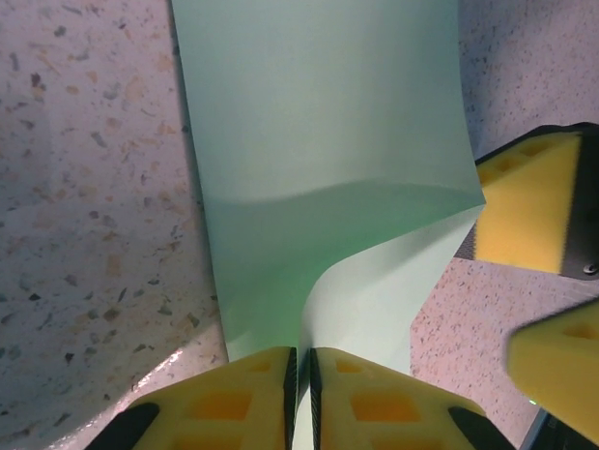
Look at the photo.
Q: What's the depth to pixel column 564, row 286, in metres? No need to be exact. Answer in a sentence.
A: Measured from the camera, pixel column 564, row 286 is 0.35 meters away.
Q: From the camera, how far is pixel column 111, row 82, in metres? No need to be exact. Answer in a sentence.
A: Along the camera's viewing axis, pixel column 111, row 82 is 0.08 meters out.
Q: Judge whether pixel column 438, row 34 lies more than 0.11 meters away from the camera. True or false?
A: true
